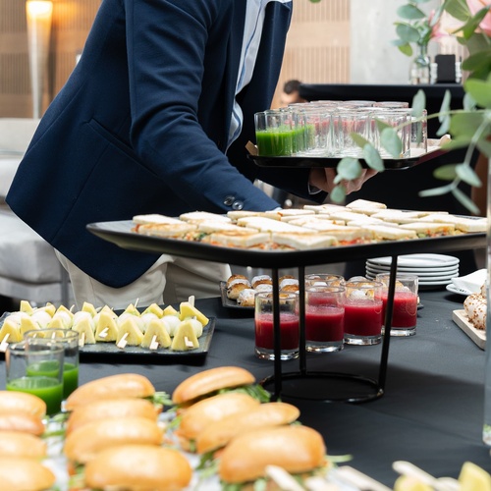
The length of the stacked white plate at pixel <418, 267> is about 0.16 m.
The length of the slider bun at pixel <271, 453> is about 0.10 m.
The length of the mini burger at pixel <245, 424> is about 0.10 m.
